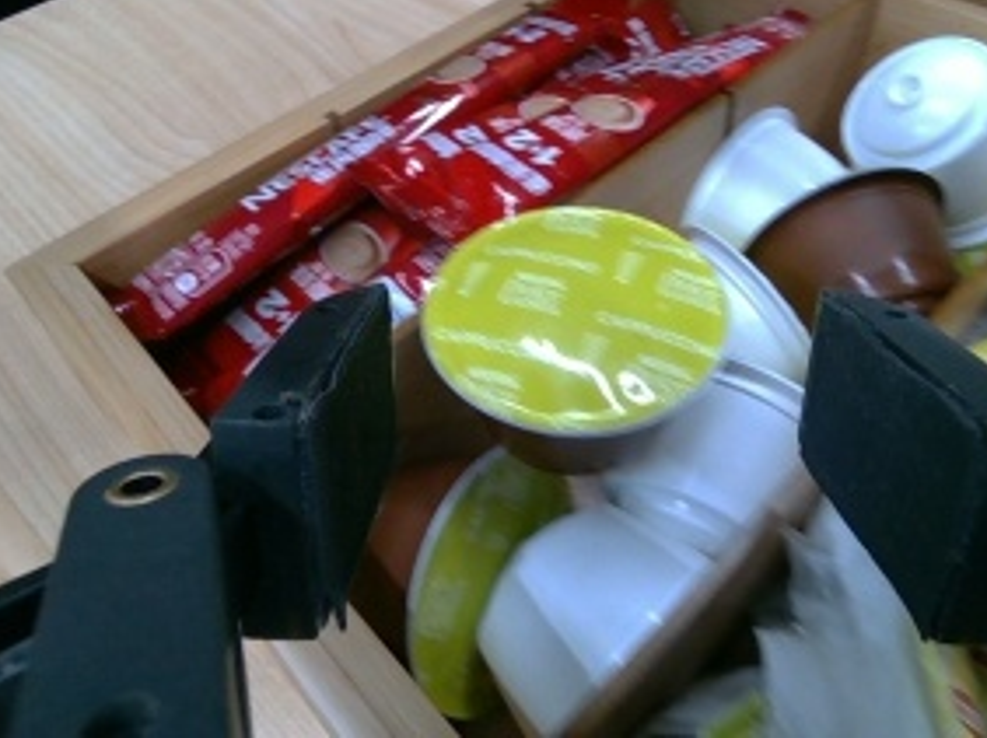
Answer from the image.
How much jaw opening does the lid seen at column 579, row 313 require? Measure in centimetres. Answer: 5.1
In this picture, how far from the camera is the lid seen at column 579, row 313? Measure in centimetres. Answer: 12.9
